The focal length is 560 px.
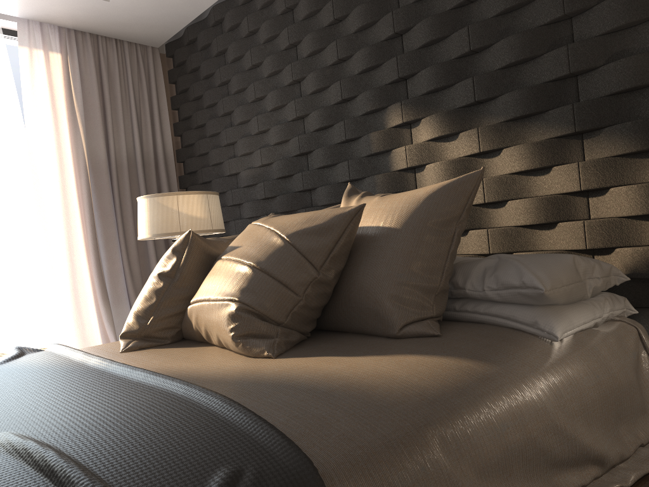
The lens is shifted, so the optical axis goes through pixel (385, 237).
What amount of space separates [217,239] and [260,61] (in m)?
1.60

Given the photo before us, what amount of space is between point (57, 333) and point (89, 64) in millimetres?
1834

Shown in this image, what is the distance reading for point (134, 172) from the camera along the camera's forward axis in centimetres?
410

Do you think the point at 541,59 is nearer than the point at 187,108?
Yes

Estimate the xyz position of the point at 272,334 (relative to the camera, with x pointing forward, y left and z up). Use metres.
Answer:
(1.53, 0.31, -0.26)

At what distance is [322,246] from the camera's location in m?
1.62

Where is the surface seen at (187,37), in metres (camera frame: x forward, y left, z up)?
(3.93, 1.40, 1.41)

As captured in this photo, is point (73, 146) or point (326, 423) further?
point (73, 146)

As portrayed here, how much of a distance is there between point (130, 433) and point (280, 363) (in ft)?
1.59

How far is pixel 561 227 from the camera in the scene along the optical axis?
6.47 feet

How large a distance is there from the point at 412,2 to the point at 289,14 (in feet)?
3.19

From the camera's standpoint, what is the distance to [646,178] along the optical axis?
177 centimetres

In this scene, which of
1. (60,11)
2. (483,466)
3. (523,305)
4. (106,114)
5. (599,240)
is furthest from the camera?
(106,114)

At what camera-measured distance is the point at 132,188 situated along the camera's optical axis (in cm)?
409

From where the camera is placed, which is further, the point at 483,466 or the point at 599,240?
the point at 599,240

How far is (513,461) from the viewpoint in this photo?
1147 mm

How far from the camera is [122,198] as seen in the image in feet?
13.0

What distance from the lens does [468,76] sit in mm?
2235

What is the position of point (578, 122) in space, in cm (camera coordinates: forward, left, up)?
(188, -65, 39)

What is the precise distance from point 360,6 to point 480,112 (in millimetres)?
854

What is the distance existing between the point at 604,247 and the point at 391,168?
42.2 inches

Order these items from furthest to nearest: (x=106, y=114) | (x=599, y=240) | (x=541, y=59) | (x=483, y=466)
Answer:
(x=106, y=114) → (x=541, y=59) → (x=599, y=240) → (x=483, y=466)

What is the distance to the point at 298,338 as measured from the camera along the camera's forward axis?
5.21 ft
